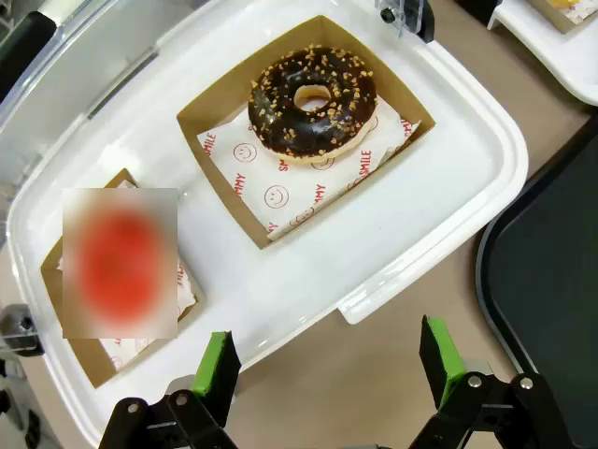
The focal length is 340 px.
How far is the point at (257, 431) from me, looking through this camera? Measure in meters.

0.232 m

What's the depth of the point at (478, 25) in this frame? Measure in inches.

9.3 in

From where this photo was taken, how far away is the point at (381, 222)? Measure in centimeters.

23.1 cm

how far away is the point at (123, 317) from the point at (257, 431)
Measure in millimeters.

137 mm

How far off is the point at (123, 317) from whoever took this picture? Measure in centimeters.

23.4 cm

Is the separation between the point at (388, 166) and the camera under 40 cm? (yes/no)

yes

